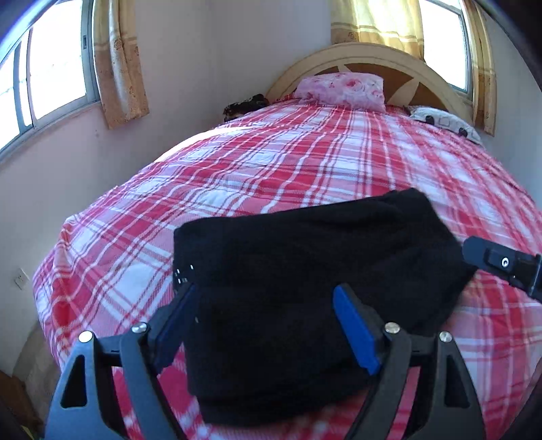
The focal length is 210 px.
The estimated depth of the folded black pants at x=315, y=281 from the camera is 0.14 metres.
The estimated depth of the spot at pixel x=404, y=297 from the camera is 0.13 metres.
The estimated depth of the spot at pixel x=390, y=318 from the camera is 0.11 metres.
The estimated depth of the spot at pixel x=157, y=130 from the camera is 1.17 metres.
